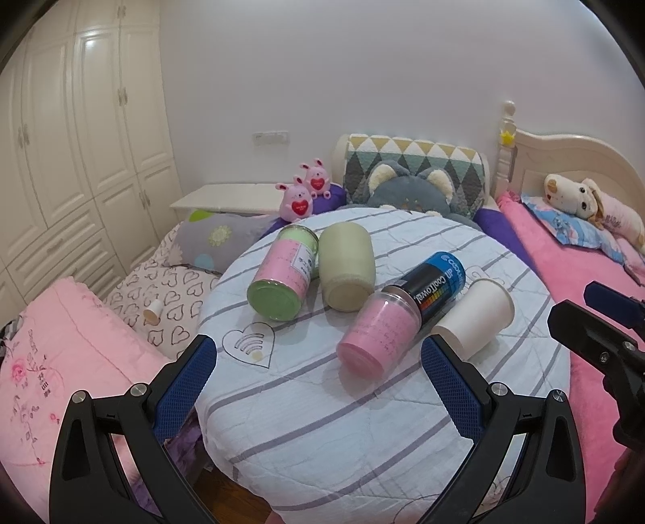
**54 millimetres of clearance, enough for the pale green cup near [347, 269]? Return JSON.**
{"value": false}

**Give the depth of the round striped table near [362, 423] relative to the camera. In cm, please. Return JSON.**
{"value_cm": 19.0}

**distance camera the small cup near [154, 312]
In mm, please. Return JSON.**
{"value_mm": 842}

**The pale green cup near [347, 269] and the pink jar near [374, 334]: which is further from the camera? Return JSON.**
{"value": "pale green cup"}

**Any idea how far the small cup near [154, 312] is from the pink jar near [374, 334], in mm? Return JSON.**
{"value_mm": 962}

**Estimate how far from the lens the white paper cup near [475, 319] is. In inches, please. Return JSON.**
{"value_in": 8.4}

